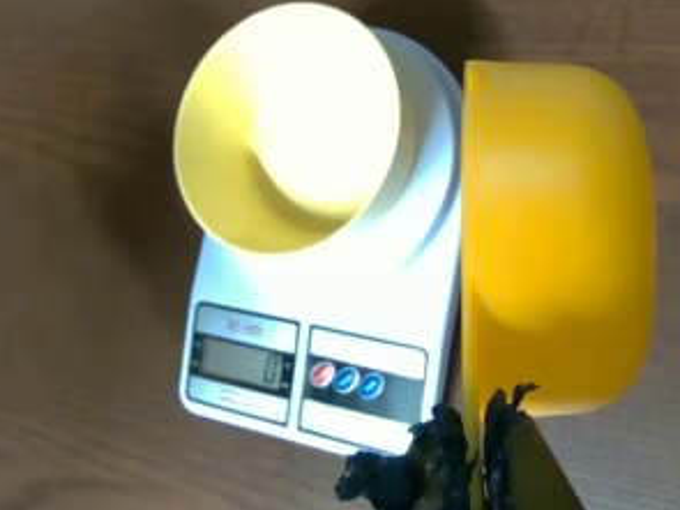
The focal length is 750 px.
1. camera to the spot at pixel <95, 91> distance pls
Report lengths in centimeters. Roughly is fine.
52 centimeters.
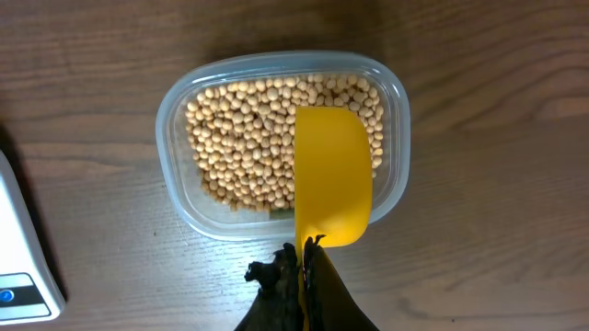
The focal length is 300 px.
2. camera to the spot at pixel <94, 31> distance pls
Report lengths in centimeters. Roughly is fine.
23 centimeters.
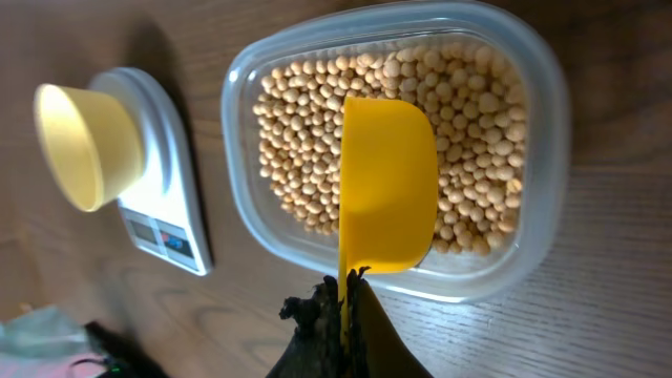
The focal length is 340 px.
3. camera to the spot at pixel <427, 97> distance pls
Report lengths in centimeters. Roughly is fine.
14 centimeters.
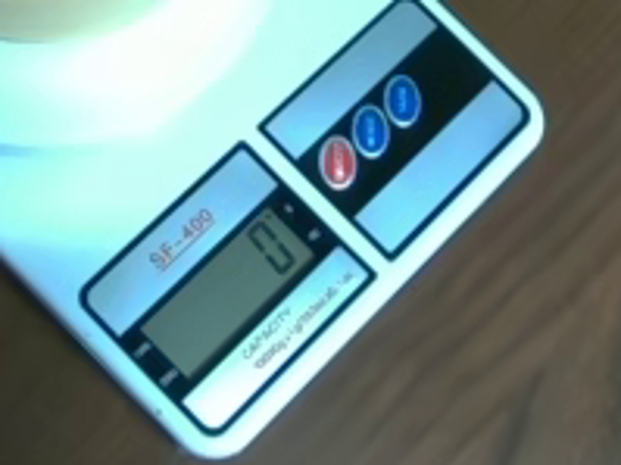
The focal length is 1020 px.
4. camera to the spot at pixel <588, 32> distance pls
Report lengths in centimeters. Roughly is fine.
35 centimeters.
